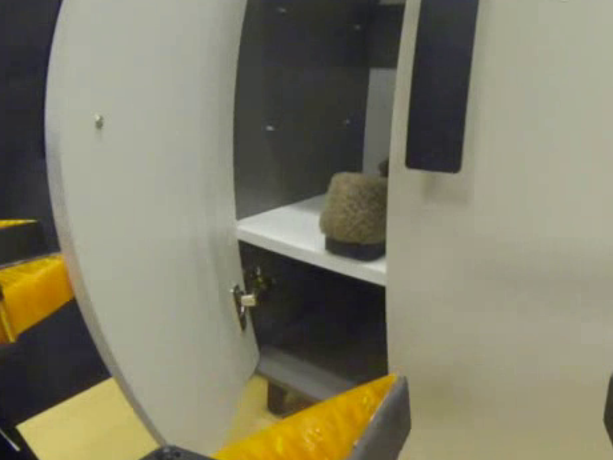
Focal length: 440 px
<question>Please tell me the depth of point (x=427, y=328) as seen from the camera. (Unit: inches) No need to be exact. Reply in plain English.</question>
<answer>Seen from the camera, point (x=427, y=328) lies at a depth of 12 inches.</answer>
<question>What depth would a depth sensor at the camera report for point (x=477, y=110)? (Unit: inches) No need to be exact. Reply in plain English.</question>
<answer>Along the camera's viewing axis, point (x=477, y=110) is 9 inches out.</answer>
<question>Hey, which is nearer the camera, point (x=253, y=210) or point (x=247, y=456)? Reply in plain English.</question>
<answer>Of point (x=253, y=210) and point (x=247, y=456), the camera is closer to point (x=247, y=456).</answer>
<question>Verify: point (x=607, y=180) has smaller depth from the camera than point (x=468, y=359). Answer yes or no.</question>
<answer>yes</answer>
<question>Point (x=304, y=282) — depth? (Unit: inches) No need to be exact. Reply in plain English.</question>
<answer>Point (x=304, y=282) is at a depth of 24 inches.</answer>
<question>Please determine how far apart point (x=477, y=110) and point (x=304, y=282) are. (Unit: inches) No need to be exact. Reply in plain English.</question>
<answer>Going straight from point (x=477, y=110) to point (x=304, y=282) covers 17 inches.</answer>
